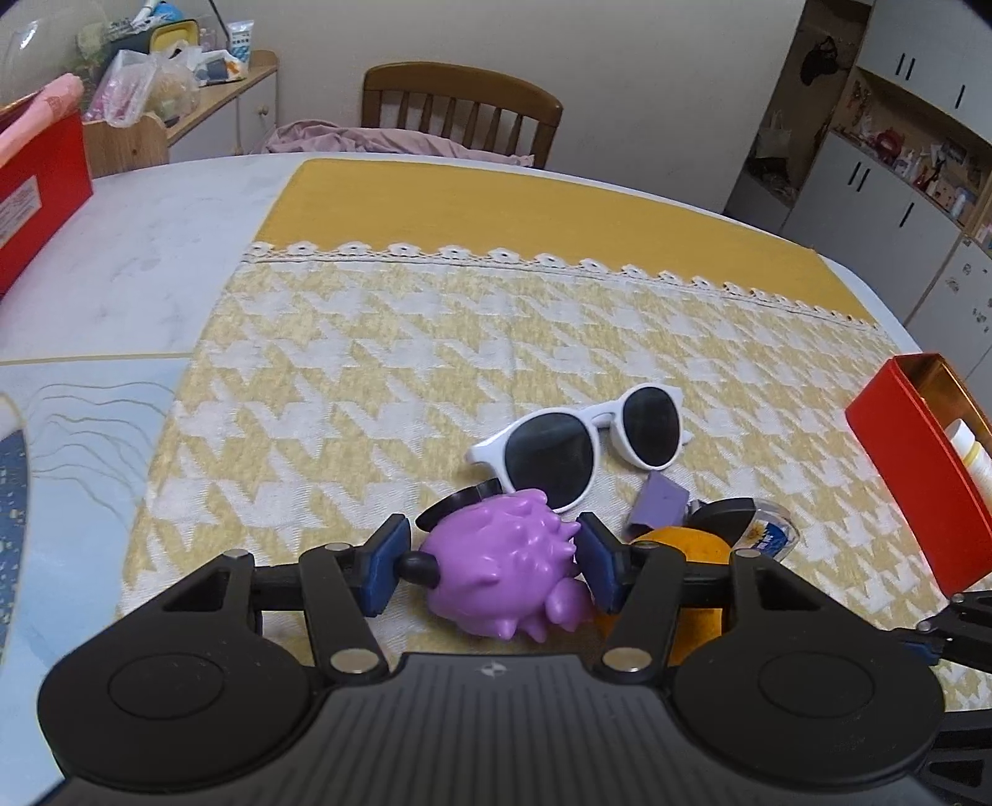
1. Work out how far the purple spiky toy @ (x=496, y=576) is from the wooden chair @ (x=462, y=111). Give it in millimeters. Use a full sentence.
Between the purple spiky toy @ (x=496, y=576) and the wooden chair @ (x=462, y=111), the distance is 1057 millimeters.
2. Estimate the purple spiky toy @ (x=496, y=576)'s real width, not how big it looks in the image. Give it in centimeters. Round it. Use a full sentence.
Edge to edge, the purple spiky toy @ (x=496, y=576) spans 4 centimeters.
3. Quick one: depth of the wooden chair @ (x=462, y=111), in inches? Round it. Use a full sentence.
Relative to the camera, the wooden chair @ (x=462, y=111) sits at a depth of 35 inches.
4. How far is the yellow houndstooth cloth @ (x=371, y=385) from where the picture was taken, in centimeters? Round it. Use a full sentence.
The camera is separated from the yellow houndstooth cloth @ (x=371, y=385) by 22 centimeters.
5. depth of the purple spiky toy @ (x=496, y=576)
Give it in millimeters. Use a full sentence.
The purple spiky toy @ (x=496, y=576) appears at a camera distance of 123 millimeters.
